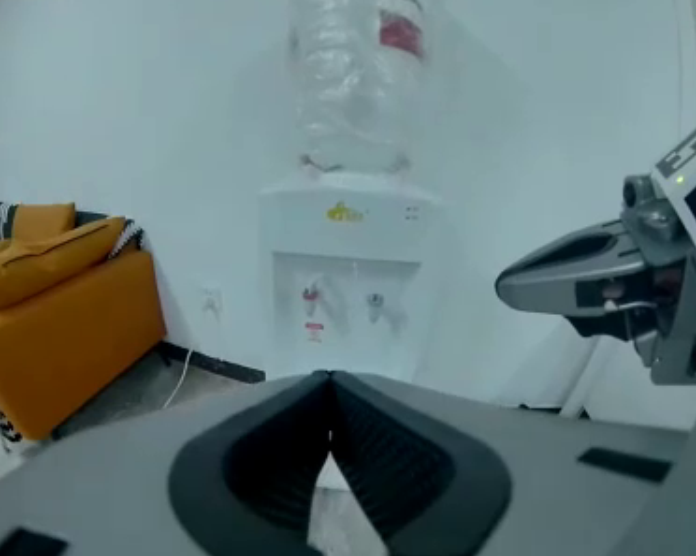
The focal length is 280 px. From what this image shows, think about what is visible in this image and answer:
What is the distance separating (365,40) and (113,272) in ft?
3.216

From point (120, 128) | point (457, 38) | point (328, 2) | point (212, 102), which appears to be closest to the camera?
point (328, 2)

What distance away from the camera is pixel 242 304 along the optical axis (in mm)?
941

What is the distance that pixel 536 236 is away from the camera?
2.307 feet

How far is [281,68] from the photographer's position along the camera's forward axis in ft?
1.994

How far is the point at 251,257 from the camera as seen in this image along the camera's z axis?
859 mm

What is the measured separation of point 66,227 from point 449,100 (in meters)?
1.402

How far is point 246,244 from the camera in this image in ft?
2.767

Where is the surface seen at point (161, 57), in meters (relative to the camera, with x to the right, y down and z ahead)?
(-0.593, -0.687, 0.612)

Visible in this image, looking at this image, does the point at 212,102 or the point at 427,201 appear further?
the point at 212,102

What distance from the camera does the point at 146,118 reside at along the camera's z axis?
2.317 feet

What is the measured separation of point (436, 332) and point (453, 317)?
7.1 cm

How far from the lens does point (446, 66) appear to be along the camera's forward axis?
1.817 feet

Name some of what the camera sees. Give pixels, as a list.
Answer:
- clear bottle (360,51)

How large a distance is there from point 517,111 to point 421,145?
0.265 metres

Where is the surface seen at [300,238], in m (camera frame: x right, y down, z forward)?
(-0.075, -0.061, 0.436)

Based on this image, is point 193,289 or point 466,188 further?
point 193,289

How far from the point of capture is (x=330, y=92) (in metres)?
0.376
